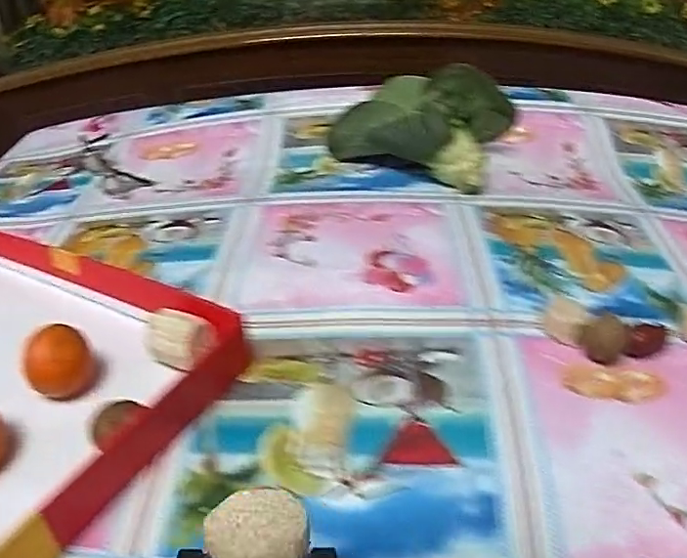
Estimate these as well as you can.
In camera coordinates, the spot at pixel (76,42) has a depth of 117 cm.
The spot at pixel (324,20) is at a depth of 117 cm.
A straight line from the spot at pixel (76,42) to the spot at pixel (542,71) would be 97 cm long.
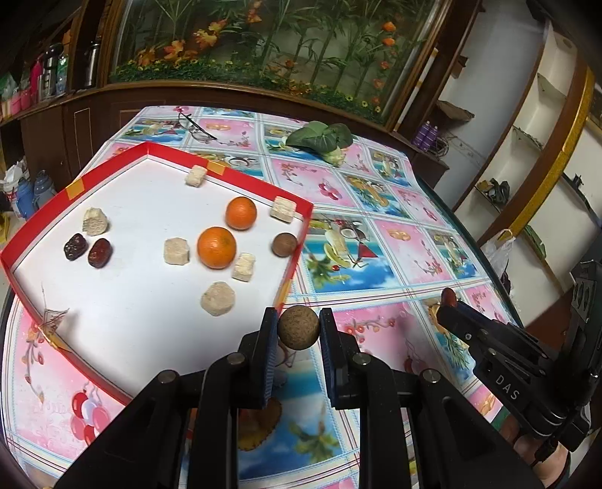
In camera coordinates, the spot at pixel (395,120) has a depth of 120 cm.
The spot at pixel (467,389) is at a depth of 18 cm.
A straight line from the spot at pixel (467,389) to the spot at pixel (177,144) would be 54 cm long.
